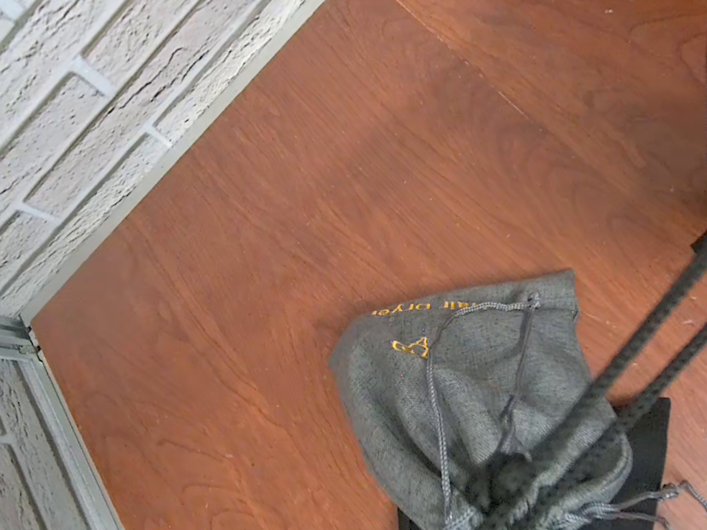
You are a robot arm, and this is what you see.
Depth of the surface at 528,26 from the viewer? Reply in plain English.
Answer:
That's 44.1 cm.
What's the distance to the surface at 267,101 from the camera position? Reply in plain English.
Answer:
Around 53.4 cm.
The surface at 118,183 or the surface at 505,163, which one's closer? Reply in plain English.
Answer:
Should be the surface at 505,163.
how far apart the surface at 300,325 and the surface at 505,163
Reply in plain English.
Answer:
roughly 22.4 cm
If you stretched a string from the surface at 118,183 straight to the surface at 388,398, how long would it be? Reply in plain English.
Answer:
Roughly 43.1 cm in a straight line.
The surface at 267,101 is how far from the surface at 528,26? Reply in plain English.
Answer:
I get 26.5 cm.
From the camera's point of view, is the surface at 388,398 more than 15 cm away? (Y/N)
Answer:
Y
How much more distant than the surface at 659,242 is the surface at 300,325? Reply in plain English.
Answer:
It's 9.6 cm farther away.
